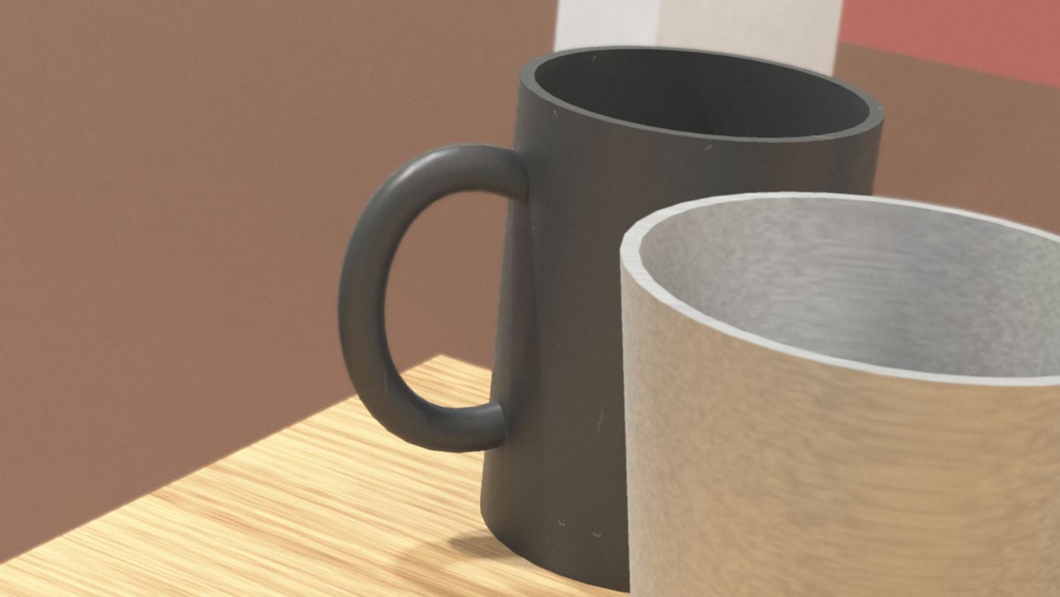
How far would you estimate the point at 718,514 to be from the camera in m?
0.33

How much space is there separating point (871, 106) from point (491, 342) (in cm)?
258.0

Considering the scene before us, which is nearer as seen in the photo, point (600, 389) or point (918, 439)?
point (918, 439)

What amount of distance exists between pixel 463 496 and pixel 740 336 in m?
0.18

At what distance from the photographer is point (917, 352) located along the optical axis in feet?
1.29

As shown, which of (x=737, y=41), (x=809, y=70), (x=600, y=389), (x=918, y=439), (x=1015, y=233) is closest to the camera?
(x=918, y=439)

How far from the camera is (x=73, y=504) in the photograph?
243.5 centimetres

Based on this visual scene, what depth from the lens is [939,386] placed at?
1.010 ft

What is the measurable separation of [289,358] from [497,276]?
1.608 feet

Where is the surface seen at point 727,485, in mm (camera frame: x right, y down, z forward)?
(30, 28, 328)

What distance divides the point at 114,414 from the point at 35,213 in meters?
0.79

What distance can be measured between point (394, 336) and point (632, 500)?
105.22 inches

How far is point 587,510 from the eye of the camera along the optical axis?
0.45 meters

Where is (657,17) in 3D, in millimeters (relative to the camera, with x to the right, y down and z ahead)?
(154, -341, 2643)

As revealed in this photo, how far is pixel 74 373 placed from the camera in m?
2.79

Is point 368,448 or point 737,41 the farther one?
point 737,41

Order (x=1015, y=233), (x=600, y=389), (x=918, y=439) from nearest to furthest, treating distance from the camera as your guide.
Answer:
(x=918, y=439) < (x=1015, y=233) < (x=600, y=389)

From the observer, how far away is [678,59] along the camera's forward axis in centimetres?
49.2

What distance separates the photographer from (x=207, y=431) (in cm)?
265.8

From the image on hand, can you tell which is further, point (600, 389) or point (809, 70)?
point (809, 70)

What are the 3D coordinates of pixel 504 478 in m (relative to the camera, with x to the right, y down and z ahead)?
(-0.005, 0.039, 0.468)

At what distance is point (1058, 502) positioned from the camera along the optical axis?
32.3cm
